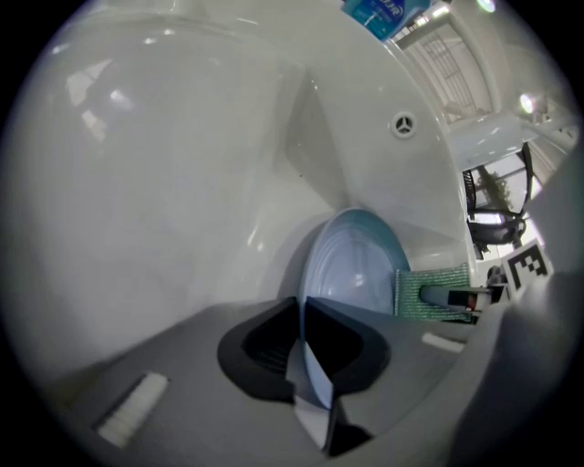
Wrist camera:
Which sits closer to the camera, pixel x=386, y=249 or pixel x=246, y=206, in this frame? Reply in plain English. Out of pixel x=386, y=249 and pixel x=246, y=206, closest to the camera is pixel x=246, y=206.
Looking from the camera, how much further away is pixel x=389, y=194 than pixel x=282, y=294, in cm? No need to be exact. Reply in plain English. From the camera, pixel x=389, y=194 is more distant than pixel x=282, y=294 by 4 centimetres.
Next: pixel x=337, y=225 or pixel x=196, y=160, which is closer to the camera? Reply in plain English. Out of pixel x=337, y=225 and pixel x=196, y=160, closest to the camera is pixel x=196, y=160.
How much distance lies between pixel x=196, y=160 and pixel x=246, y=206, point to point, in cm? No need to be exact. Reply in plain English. The estimated distance from pixel x=246, y=206 to pixel x=196, y=160 is 5 centimetres.
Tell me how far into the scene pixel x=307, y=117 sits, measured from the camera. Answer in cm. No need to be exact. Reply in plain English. Pixel x=307, y=117 is at a depth of 10 centimetres.
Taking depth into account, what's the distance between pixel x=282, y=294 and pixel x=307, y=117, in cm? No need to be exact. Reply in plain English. Pixel x=282, y=294 and pixel x=307, y=117 are 16 centimetres apart.
